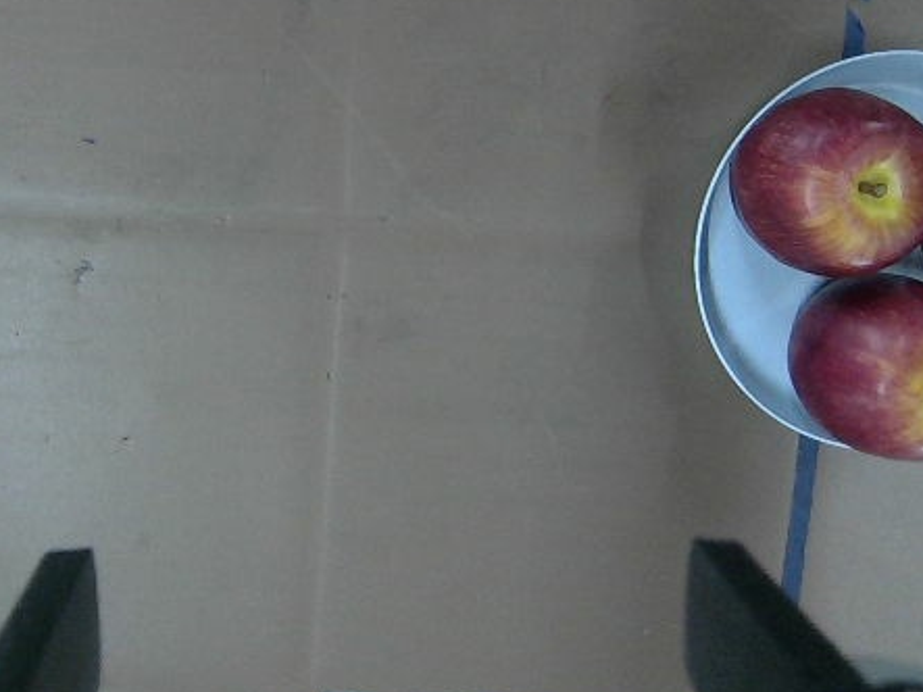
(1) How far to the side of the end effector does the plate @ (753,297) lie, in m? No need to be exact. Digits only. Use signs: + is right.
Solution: 0.19
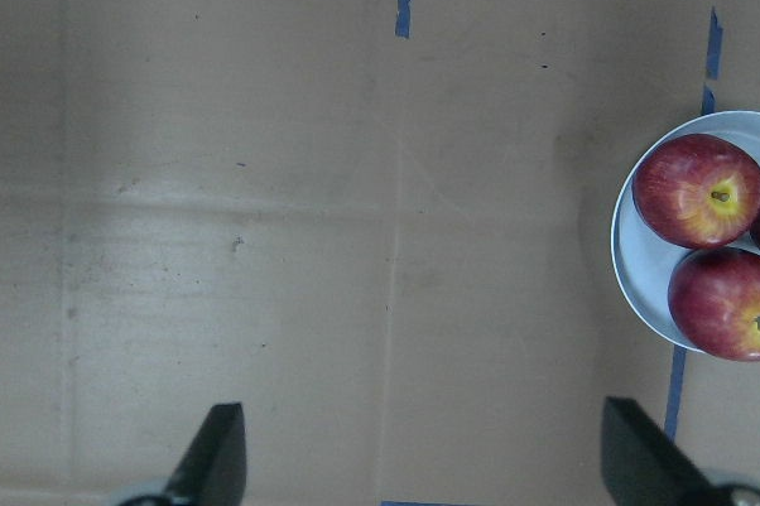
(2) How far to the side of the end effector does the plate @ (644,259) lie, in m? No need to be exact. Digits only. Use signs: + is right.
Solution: 0.19
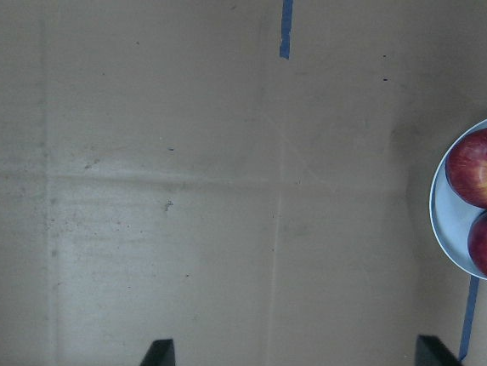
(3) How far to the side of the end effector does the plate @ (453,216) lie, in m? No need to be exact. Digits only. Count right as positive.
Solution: 0.20
